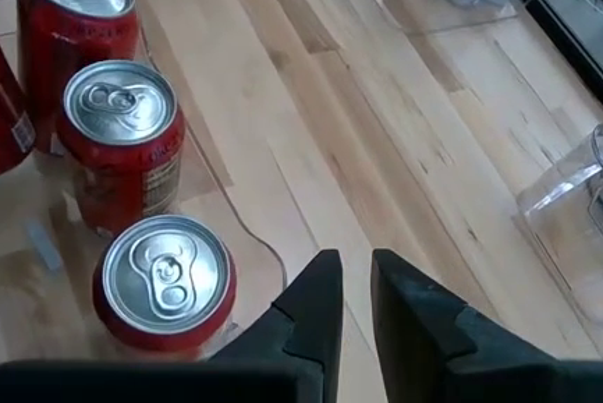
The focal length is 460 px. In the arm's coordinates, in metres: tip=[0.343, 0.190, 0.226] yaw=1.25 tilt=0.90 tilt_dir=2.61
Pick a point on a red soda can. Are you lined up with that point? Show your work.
Red soda can: pixel (120, 122)
Going straight down, the gripper lands at: (239, 382)
Error right in the picture ~ -0.083 m
Error up in the picture ~ 0.103 m
Picture right, in the arm's axes = (cos(yaw), sin(yaw)) = (cos(1.25), sin(1.25)) = (0.315, 0.949)
Picture up, in the arm's axes = (-sin(yaw), cos(yaw)) = (-0.949, 0.315)
Move = error right * picture right + error up * picture up = -0.083 * (0.315, 0.949) + 0.103 * (-0.949, 0.315) = (-0.124, -0.046) m
Target = tip + move = (0.343, 0.190) + (-0.124, -0.046) = (0.219, 0.144) m
Distance to move = sqrt((-0.124)**2 + (-0.046)**2) = 0.132 m
Lined up (within 0.02 m)? 0.132 >= 0.02, so no
